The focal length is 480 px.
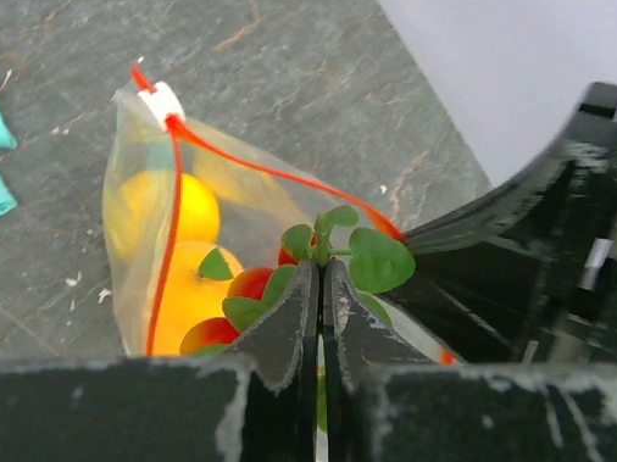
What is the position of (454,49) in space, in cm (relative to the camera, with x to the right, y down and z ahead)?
(20.3, -25.4, 64.3)

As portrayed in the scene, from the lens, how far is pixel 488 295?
0.162 m

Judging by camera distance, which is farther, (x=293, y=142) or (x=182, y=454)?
(x=293, y=142)

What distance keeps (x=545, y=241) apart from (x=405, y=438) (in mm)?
121

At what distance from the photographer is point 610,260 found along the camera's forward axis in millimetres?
121

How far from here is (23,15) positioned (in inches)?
16.32

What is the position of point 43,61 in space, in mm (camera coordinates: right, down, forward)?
(-228, -146, 410)

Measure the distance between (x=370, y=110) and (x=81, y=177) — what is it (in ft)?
1.110

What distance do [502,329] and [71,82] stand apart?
0.407m

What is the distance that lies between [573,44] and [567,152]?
524mm

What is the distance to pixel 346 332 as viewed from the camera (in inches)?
3.60

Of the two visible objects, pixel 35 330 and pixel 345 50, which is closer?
pixel 35 330

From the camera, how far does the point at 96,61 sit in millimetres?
433

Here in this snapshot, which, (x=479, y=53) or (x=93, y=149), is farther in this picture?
(x=479, y=53)

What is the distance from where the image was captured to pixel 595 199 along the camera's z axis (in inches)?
4.62

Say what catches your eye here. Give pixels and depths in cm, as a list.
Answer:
- red-berry sprig (371,265): 16.9 cm

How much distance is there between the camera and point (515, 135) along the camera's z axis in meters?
0.630

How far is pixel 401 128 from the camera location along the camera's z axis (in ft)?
1.957
